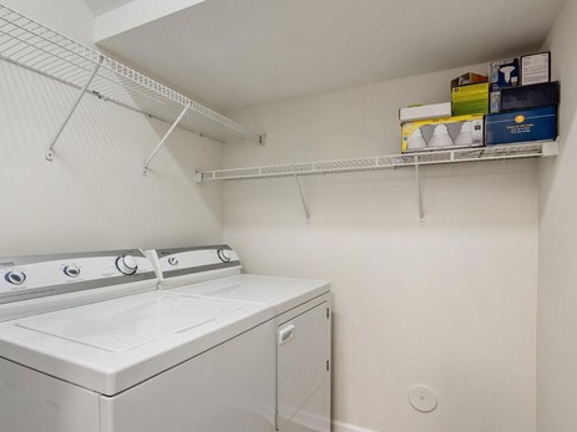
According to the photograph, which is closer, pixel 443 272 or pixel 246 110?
pixel 443 272

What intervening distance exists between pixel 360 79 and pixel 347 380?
1800 mm

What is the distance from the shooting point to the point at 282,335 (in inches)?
56.0

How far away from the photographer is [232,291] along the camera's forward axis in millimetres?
1646

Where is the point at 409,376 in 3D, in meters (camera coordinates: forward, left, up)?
(2.04, -0.67, -0.91)

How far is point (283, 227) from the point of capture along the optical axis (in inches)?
93.7

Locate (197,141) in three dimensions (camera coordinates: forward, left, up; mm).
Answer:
(2333, 624, 500)

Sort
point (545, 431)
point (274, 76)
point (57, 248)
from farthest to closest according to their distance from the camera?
point (274, 76) → point (545, 431) → point (57, 248)

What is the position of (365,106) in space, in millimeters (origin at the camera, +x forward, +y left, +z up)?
(2195, -445, 652)

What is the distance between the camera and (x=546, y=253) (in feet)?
5.52

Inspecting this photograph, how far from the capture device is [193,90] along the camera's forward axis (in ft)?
7.30

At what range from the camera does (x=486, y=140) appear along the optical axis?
165cm

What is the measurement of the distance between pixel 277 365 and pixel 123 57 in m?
1.67

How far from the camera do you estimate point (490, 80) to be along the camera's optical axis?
5.63 feet

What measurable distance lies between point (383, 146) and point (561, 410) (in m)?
1.43

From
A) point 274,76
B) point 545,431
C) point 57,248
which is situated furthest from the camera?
point 274,76

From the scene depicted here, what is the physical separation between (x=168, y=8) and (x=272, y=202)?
4.26 ft

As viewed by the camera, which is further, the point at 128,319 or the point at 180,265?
the point at 180,265

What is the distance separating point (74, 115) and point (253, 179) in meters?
1.23

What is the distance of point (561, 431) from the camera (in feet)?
4.75

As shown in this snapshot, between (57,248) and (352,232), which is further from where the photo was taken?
(352,232)

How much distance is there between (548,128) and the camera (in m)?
1.57

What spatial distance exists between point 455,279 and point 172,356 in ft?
5.29
